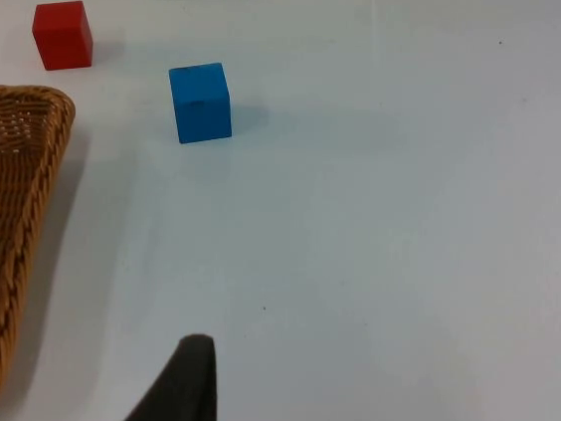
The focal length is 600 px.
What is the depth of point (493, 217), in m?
0.499
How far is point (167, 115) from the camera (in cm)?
59.3
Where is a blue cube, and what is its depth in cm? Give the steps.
Pixel: (200, 104)
Edges: (195, 64), (207, 140)
Apparent span = √((207 − 195)² + (140 − 64)²) = 77 px
Real span ≈ 6.9 cm
Distance from the camera = focal length × real span / apparent span = 600 × 6.9 / 77 = 53.8 cm
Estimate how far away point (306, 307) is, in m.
0.448
